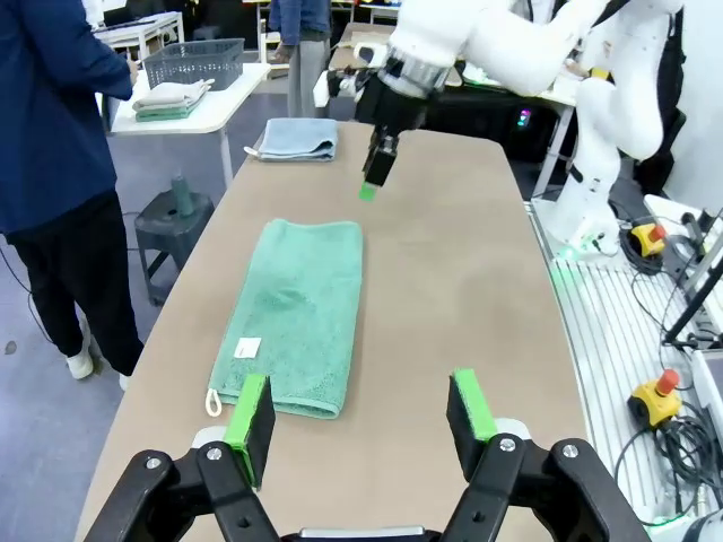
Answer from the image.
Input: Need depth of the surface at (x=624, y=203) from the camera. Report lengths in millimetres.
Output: The depth is 2415 mm.
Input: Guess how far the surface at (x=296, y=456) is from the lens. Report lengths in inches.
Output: Roughly 16.7 in from the viewpoint.
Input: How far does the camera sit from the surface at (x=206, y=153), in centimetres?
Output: 257.9 cm.
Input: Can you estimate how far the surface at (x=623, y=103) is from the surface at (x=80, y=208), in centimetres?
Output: That's roughly 115.8 cm.
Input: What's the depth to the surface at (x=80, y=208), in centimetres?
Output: The camera is 75.2 cm from the surface at (x=80, y=208).
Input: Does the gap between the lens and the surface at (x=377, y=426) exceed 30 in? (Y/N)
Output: N
